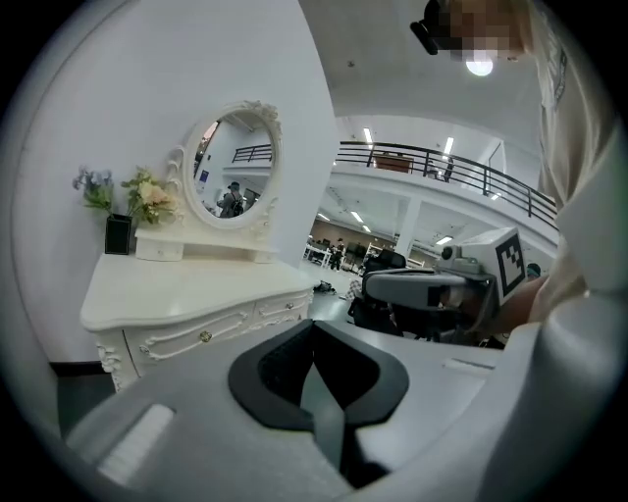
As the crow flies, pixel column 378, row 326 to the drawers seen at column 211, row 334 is 126.0 centimetres.
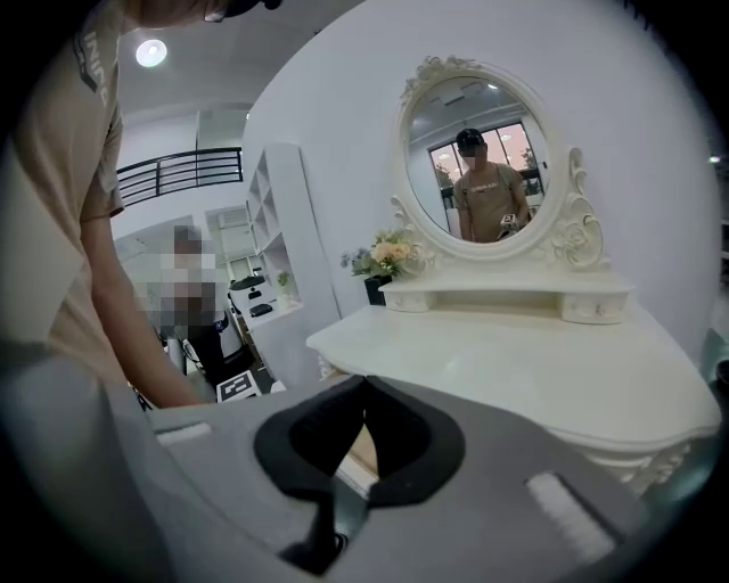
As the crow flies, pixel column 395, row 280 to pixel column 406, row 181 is 38.8 centimetres.
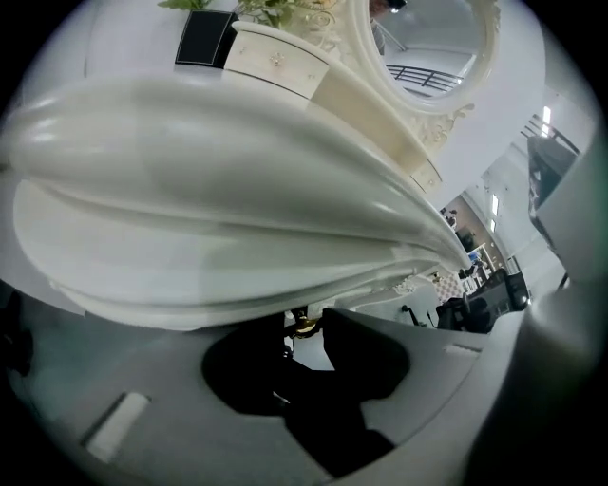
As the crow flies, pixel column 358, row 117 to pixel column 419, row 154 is 22.2 centimetres.
